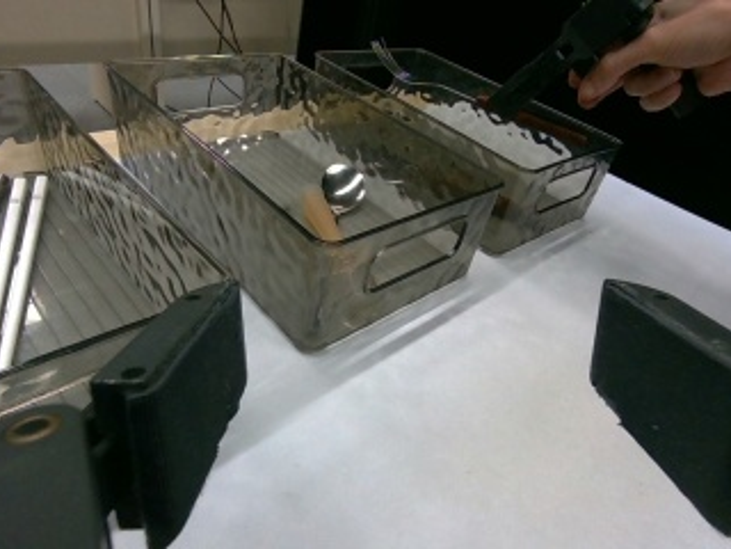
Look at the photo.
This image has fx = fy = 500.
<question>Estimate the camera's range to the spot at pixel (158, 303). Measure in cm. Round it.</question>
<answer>27 centimetres from the camera.</answer>
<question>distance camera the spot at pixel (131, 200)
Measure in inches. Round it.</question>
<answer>The camera is 10 inches from the spot at pixel (131, 200).</answer>
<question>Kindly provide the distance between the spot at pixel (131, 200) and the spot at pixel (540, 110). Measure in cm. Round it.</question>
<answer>About 39 centimetres.</answer>
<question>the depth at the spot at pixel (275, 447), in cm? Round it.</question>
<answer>Looks like 23 centimetres.</answer>
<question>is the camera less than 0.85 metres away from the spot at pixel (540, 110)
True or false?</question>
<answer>true</answer>
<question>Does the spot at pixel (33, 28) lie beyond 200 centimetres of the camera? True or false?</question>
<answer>false</answer>
